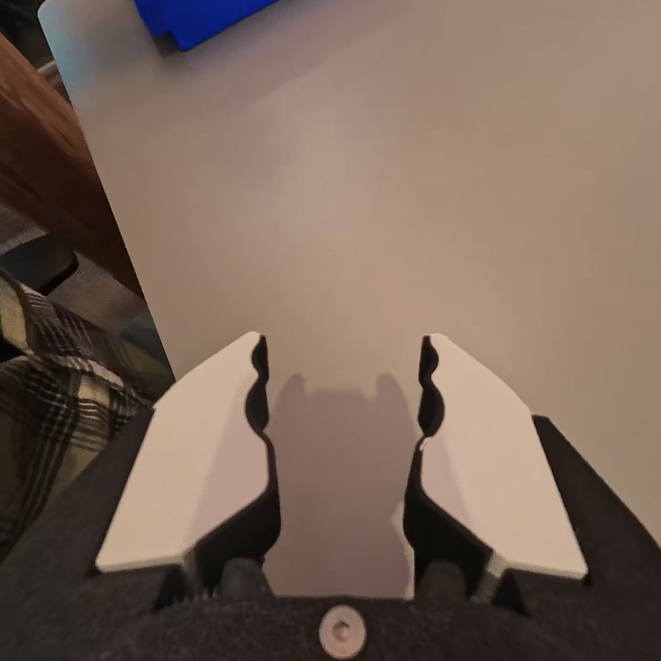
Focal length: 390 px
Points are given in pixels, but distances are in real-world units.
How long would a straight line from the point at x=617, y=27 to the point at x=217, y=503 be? They're about 480 mm apart.
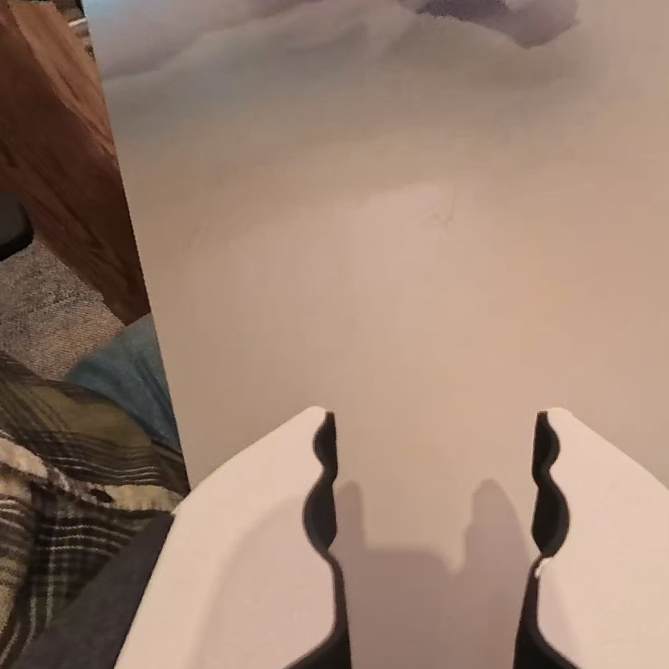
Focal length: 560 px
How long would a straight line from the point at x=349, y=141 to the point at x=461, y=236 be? They're about 104 mm apart.
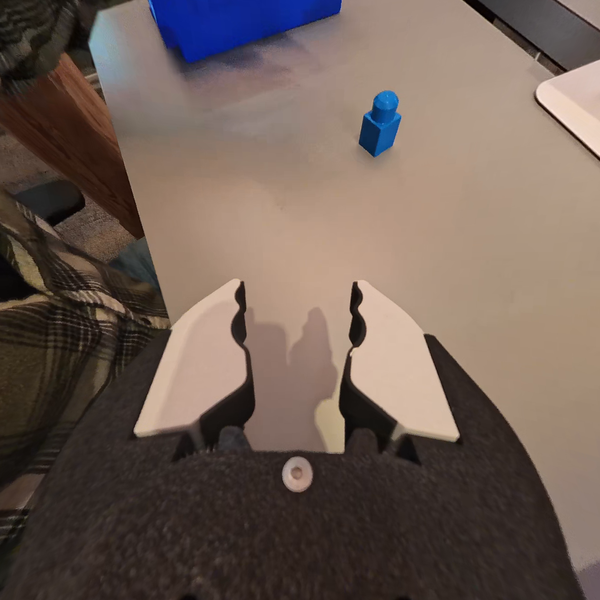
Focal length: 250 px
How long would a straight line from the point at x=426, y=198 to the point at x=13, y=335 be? They're about 404 mm apart.
